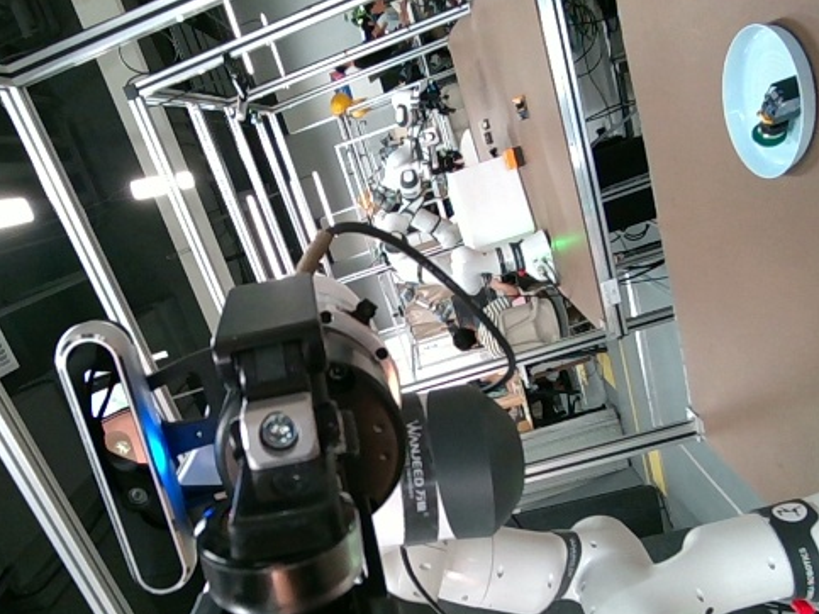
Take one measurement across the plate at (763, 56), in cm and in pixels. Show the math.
True size ≈ 17.9 cm
Opposite edges: (768, 26), (768, 177)
Size in pixels = 177 - 26 = 151 px
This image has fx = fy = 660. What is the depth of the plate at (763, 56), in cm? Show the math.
Distance = focal length · true size / size in pixels = 660 · 17.9 / 151 = 78.2 cm
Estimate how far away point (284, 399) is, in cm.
15.3
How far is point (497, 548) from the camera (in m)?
0.82
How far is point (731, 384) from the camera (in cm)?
123.9
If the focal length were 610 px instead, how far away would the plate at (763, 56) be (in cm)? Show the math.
Distance = focal length · true size / size in pixels = 610 · 17.9 / 151 = 72.3 cm
